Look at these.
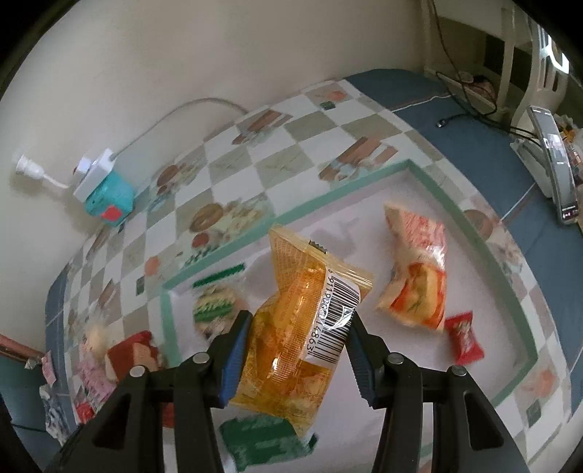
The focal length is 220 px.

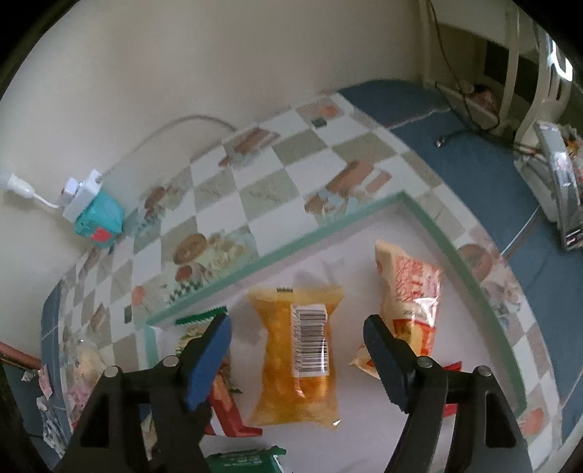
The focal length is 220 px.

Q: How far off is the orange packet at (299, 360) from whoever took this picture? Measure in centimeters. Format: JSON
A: {"answer_cm": 12.8}
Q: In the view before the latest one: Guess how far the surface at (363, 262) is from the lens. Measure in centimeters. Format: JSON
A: {"answer_cm": 18.8}
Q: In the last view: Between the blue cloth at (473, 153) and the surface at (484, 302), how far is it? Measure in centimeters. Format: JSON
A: {"answer_cm": 22.1}
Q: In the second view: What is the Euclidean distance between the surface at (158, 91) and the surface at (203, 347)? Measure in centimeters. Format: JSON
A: {"answer_cm": 37.6}
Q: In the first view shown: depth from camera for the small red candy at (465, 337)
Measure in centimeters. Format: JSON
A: {"answer_cm": 12.6}
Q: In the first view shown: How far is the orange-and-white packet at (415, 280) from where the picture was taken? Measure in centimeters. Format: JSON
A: {"answer_cm": 13.4}
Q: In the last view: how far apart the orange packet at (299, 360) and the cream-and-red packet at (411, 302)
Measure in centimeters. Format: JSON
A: {"answer_cm": 8.1}
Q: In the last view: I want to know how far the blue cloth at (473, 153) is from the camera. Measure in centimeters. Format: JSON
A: {"answer_cm": 20.9}
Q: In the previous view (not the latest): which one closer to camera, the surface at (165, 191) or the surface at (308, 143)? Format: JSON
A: {"answer": "surface at (308, 143)"}
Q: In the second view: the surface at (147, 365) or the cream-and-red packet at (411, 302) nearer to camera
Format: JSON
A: {"answer": "cream-and-red packet at (411, 302)"}
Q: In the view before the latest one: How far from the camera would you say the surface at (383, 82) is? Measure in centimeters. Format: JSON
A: {"answer_cm": 30.8}
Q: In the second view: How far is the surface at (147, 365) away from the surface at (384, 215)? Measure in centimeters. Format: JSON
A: {"answer_cm": 30.8}
